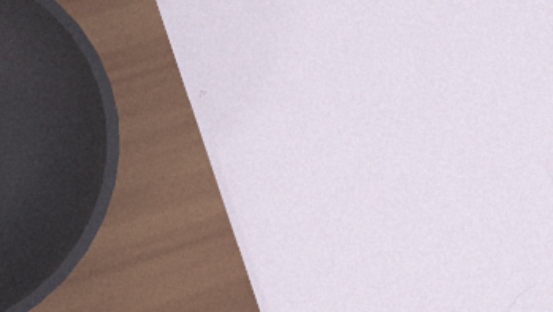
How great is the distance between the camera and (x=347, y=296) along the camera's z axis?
211 mm

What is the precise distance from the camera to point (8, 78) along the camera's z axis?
206 millimetres

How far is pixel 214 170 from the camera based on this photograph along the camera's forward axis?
0.703 ft

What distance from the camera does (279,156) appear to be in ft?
0.71

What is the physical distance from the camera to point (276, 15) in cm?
22.6

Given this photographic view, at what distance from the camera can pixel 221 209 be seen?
211mm

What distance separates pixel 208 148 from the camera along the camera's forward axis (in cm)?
21.5

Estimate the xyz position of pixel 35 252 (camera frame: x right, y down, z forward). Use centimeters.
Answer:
(-6.1, 2.4, 19.2)

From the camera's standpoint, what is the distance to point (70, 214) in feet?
0.63

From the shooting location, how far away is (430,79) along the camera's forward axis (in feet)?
0.74
